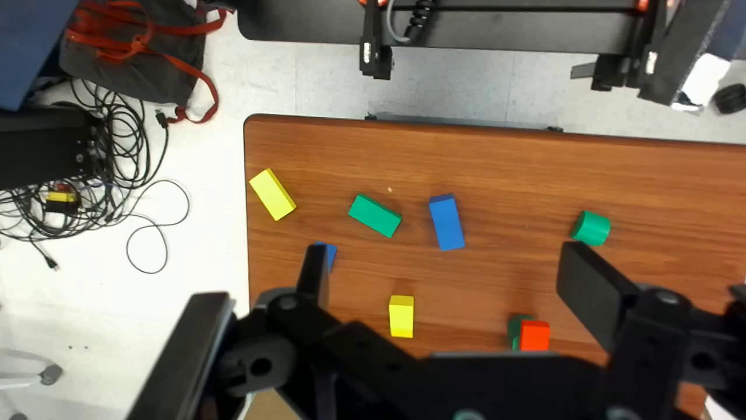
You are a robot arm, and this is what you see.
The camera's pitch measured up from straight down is 19°.
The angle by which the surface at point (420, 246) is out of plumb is 90°.
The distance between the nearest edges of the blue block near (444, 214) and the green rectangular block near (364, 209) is 4 cm.
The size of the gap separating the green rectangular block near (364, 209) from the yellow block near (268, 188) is 7 cm.
